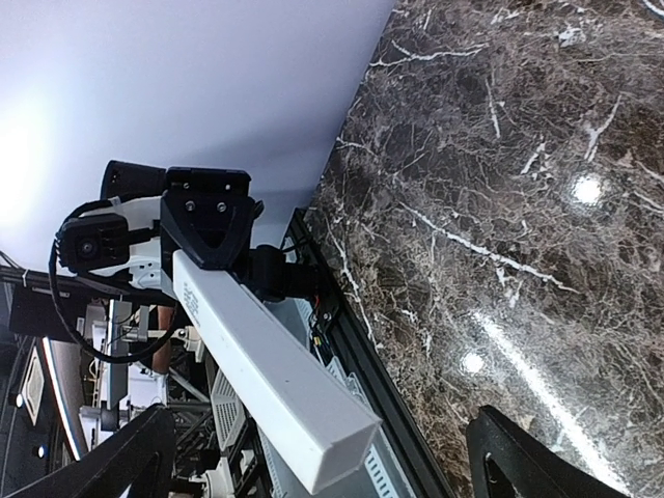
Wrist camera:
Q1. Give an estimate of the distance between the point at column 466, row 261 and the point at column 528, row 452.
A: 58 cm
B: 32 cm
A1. B: 32 cm

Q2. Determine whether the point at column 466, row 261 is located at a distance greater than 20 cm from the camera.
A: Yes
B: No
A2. A: Yes

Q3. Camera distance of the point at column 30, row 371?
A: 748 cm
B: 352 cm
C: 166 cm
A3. B: 352 cm

